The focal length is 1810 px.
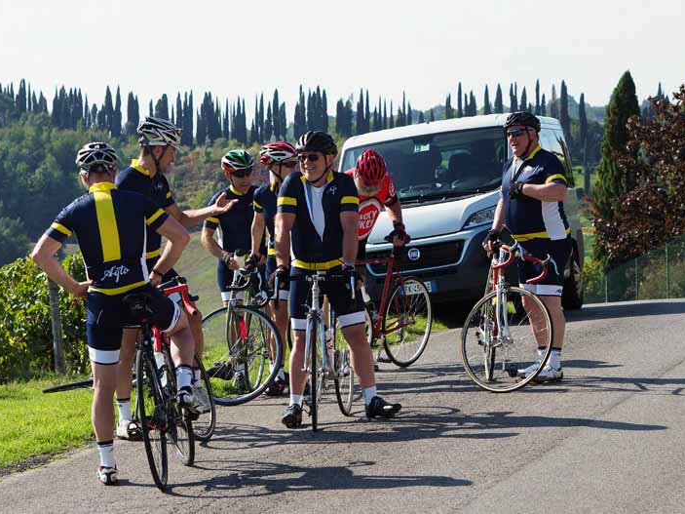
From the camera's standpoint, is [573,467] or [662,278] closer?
[573,467]

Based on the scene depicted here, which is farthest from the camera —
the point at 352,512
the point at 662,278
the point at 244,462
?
the point at 662,278

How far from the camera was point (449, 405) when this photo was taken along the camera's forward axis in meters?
14.1

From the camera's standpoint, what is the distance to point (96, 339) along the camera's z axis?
10.8 m

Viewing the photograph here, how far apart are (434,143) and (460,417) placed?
36.0 feet

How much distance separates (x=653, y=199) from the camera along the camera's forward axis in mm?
65067

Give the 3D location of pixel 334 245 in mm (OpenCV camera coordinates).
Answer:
(-56, -84, 13019)

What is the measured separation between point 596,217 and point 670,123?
18.1 ft

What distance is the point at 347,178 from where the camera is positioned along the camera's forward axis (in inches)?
514

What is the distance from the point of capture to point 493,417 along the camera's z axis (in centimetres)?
1305

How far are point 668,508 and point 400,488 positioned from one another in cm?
167

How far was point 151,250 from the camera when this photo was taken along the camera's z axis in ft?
43.6

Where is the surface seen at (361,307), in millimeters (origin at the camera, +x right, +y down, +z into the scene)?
(135, 368, 13157)

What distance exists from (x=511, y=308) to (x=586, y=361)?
1.52m

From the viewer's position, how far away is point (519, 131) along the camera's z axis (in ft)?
49.3

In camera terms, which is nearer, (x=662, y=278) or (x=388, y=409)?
(x=388, y=409)

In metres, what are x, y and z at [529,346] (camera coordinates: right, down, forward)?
(1.54, 0.74, 14.94)

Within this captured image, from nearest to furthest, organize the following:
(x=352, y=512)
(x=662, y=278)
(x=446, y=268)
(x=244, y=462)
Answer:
(x=352, y=512)
(x=244, y=462)
(x=446, y=268)
(x=662, y=278)

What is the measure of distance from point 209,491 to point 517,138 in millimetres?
5591

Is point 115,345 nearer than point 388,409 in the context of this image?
Yes

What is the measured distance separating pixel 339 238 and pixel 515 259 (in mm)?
3044

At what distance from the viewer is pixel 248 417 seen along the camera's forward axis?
14.1m

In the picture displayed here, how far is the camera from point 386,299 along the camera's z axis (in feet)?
57.8
